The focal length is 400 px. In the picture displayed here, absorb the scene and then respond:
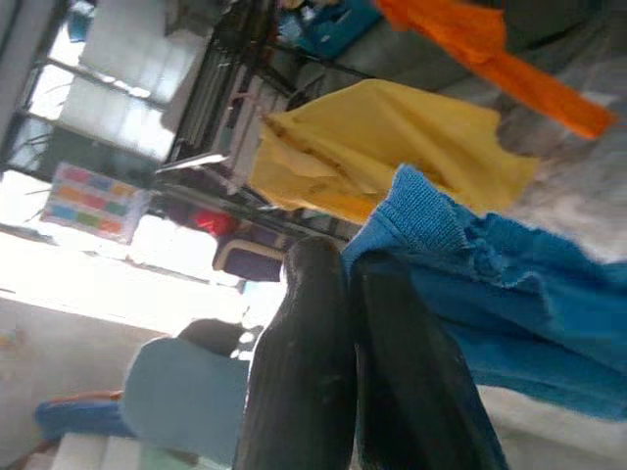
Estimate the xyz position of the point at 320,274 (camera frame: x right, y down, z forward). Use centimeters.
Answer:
(0.1, 0.8, 7.6)

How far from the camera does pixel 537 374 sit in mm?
105

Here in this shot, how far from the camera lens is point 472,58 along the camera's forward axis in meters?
0.721

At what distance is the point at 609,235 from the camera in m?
0.845

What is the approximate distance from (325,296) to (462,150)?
77.3cm

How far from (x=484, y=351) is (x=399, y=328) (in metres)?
0.054

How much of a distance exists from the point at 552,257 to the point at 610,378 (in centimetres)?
3.9

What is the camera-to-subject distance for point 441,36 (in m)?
0.710

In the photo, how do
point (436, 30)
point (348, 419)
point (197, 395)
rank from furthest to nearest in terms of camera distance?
point (197, 395) > point (436, 30) > point (348, 419)

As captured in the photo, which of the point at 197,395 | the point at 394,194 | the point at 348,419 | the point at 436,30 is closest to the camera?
the point at 348,419

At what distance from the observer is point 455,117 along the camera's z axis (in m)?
0.739

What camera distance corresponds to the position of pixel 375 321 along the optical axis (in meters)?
0.067

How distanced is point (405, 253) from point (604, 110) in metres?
1.020

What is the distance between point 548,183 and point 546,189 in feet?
0.055

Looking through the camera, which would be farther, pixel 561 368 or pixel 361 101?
pixel 361 101

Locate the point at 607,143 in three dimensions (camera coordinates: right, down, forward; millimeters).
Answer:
(676, -210, 903)

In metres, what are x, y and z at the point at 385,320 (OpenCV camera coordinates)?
(0.012, 0.015, 0.067)

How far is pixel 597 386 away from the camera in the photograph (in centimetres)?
10.6

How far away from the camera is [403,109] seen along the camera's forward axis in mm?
718

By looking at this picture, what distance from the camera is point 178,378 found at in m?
0.997

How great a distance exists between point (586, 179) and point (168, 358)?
111.5cm

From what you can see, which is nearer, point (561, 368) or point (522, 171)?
point (561, 368)

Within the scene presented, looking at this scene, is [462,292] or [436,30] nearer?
[462,292]
